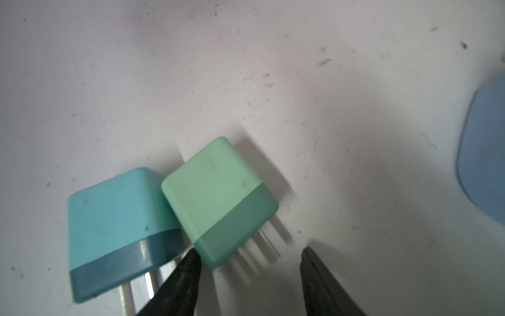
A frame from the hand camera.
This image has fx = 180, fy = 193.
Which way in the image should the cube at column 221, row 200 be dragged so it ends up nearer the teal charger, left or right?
Left.
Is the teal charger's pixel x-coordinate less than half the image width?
Yes.
